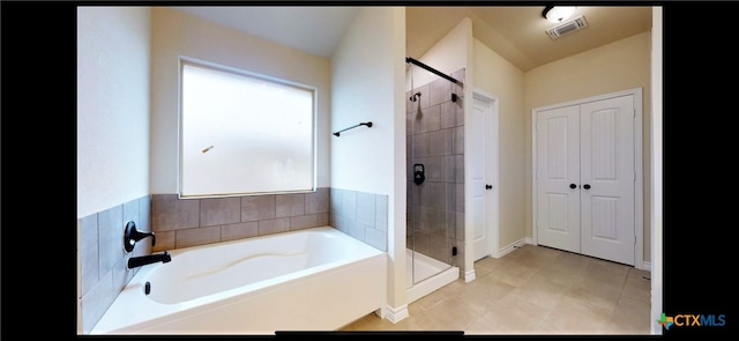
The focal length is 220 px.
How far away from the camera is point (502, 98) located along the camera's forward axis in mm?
2693

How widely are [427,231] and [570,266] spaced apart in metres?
1.52

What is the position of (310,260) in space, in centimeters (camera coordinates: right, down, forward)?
(-53, 81, 196)

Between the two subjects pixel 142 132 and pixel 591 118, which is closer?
pixel 142 132

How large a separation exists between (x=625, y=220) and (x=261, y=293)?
350cm

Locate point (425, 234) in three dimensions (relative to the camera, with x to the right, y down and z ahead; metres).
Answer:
(0.61, 0.69, 2.38)

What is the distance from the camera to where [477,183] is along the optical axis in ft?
8.23

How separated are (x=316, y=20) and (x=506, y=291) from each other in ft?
9.17

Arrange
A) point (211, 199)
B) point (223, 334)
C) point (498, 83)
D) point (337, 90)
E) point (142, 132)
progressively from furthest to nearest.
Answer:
point (498, 83), point (337, 90), point (211, 199), point (142, 132), point (223, 334)

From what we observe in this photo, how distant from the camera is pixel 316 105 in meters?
2.24

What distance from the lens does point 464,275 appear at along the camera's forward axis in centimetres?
204

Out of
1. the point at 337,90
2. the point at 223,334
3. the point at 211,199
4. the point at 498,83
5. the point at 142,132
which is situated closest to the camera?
the point at 223,334

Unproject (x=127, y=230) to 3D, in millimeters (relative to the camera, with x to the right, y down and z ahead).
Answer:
(-1295, 321, 1172)

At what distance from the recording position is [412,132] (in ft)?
7.77

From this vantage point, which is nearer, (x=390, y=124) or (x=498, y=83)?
(x=390, y=124)

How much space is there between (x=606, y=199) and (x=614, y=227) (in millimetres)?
302

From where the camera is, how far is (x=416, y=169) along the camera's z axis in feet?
7.94

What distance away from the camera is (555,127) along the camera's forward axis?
276 cm

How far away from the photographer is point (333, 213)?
223 cm

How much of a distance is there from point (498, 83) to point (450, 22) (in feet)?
3.32

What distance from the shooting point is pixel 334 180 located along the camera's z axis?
2.22 metres

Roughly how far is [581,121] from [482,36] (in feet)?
5.14

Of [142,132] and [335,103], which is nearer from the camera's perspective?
[142,132]
